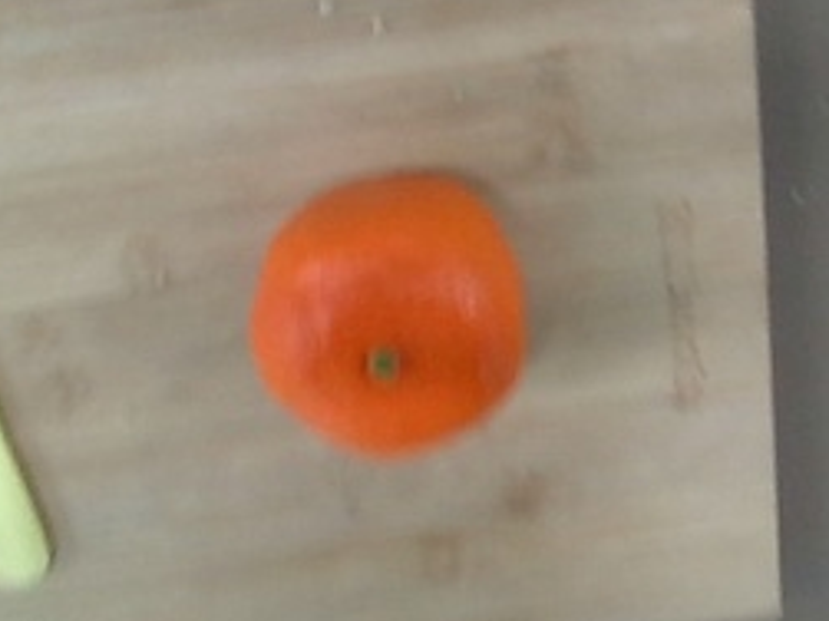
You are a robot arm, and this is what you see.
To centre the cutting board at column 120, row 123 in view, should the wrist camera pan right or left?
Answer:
left
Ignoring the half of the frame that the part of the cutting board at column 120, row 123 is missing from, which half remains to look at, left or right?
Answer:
left
